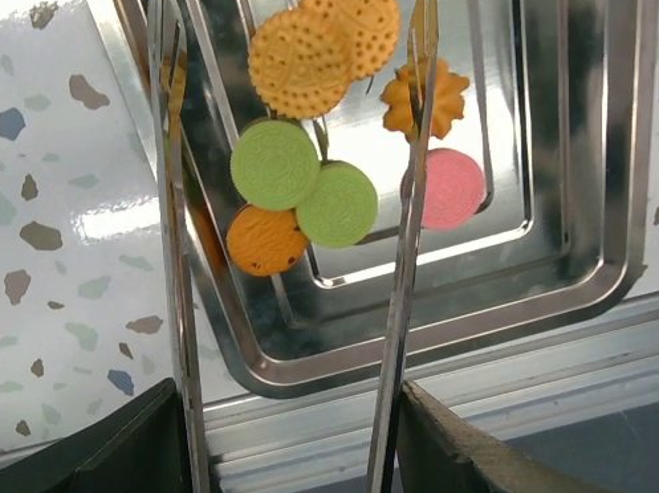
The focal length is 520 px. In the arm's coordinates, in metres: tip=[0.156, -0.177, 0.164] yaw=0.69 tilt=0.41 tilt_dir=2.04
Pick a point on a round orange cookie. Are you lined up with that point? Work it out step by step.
Round orange cookie: pixel (265, 241)
Going straight down, the gripper lands at: (273, 234)
Gap right in the image ≈ -0.004 m
Gap up in the image ≈ -0.005 m
Image right, in the arm's axes = (cos(yaw), sin(yaw)) = (cos(0.69), sin(0.69)) = (0.771, 0.637)
Image up, in the arm's axes = (-sin(yaw), cos(yaw)) = (-0.637, 0.771)
Move = gap right * image right + gap up * image up = -0.004 * (0.771, 0.637) + (-0.005) * (-0.637, 0.771) = (0.000, -0.006) m
Target = tip + move = (0.156, -0.177) + (0.000, -0.006) = (0.156, -0.183) m
Length of the move = sqrt(0.000^2 + (-0.006)^2) = 0.006 m
Lined up (within 0.02 m)? 0.006 < 0.02, so yes
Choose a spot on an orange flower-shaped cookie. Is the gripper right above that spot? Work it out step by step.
Orange flower-shaped cookie: pixel (448, 105)
Going straight down, the gripper lands at: (273, 234)
Gap right in the image ≈ 0.090 m
Gap up in the image ≈ 0.065 m
Image right, in the arm's axes = (cos(yaw), sin(yaw)) = (cos(0.69), sin(0.69)) = (0.771, 0.637)
Image up, in the arm's axes = (-sin(yaw), cos(yaw)) = (-0.637, 0.771)
Move = gap right * image right + gap up * image up = 0.090 * (0.771, 0.637) + 0.065 * (-0.637, 0.771) = (0.028, 0.107) m
Target = tip + move = (0.156, -0.177) + (0.028, 0.107) = (0.184, -0.070) m
Length of the move = sqrt(0.028^2 + 0.107^2) = 0.111 m
Lined up (within 0.02 m)? 0.111 >= 0.02, so no
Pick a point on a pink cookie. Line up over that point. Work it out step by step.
Pink cookie: pixel (455, 195)
Going straight down, the gripper lands at: (273, 234)
Gap right in the image ≈ 0.100 m
Gap up in the image ≈ 0.019 m
Image right, in the arm's axes = (cos(yaw), sin(yaw)) = (cos(0.69), sin(0.69)) = (0.771, 0.637)
Image up, in the arm's axes = (-sin(yaw), cos(yaw)) = (-0.637, 0.771)
Move = gap right * image right + gap up * image up = 0.100 * (0.771, 0.637) + 0.019 * (-0.637, 0.771) = (0.065, 0.078) m
Target = tip + move = (0.156, -0.177) + (0.065, 0.078) = (0.221, -0.099) m
Length of the move = sqrt(0.065^2 + 0.078^2) = 0.102 m
Already lined up (within 0.02 m)? 0.102 >= 0.02, so no
